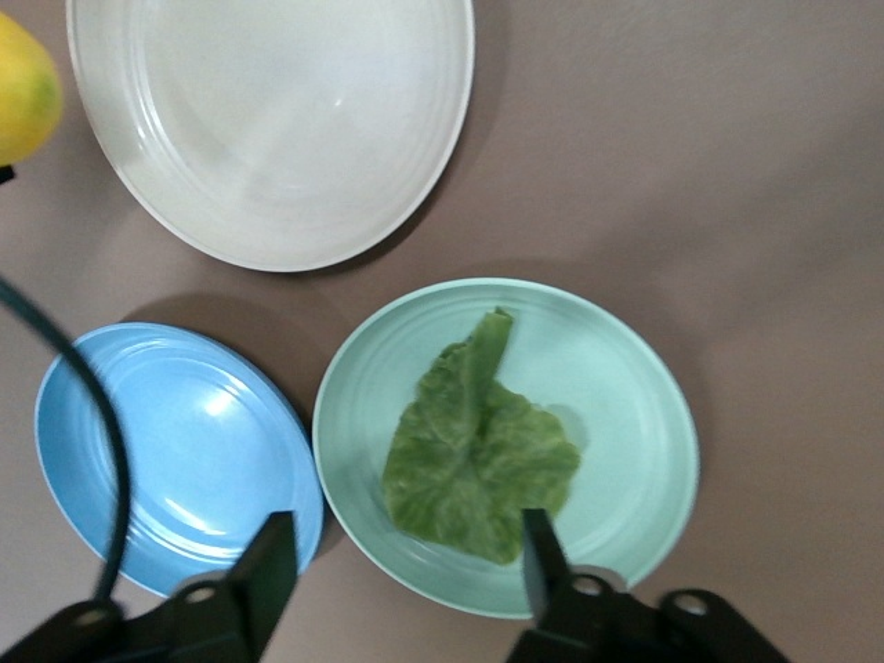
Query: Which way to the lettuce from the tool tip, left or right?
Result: Right
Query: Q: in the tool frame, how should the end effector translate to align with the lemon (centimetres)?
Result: Left by 18.4 centimeters / up by 17.0 centimeters
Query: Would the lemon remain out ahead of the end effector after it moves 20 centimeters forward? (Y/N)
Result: N
